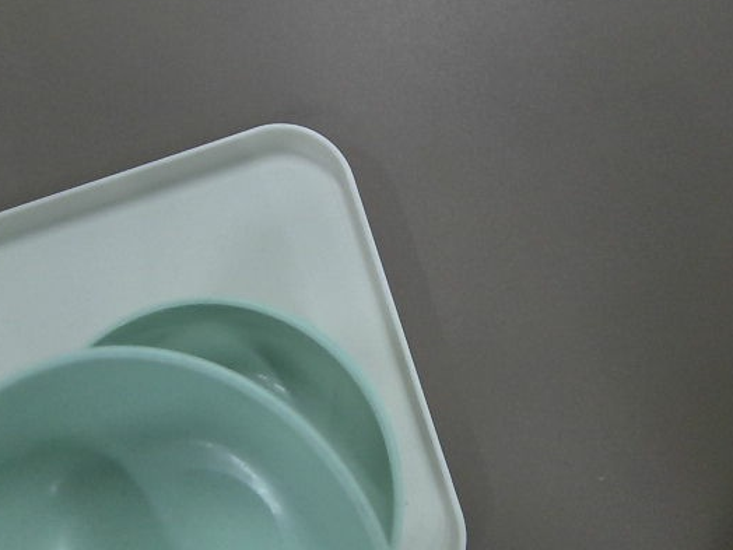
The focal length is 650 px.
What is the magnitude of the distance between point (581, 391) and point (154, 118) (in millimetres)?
230

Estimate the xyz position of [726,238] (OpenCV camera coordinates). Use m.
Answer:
(0.157, -0.016, 0.288)

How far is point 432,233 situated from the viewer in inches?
11.52

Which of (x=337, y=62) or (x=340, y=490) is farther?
(x=337, y=62)

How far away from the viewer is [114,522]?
206 millimetres

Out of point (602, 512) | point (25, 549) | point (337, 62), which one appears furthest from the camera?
point (337, 62)

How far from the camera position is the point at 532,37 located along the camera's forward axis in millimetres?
299

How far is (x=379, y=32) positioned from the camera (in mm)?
301

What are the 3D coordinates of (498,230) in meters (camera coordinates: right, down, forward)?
(0.059, -0.020, 0.292)

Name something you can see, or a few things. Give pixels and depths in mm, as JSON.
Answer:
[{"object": "held bowl", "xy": [104, 505], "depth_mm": 206}]

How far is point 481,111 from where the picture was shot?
29.7 cm

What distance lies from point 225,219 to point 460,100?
4.74 inches

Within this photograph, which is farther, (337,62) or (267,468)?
(337,62)

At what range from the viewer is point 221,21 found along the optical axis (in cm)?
30.4

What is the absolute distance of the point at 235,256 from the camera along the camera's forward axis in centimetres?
29.3

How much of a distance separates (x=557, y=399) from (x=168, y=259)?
185mm

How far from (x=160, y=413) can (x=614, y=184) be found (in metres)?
0.214

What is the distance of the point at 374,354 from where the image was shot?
286 mm
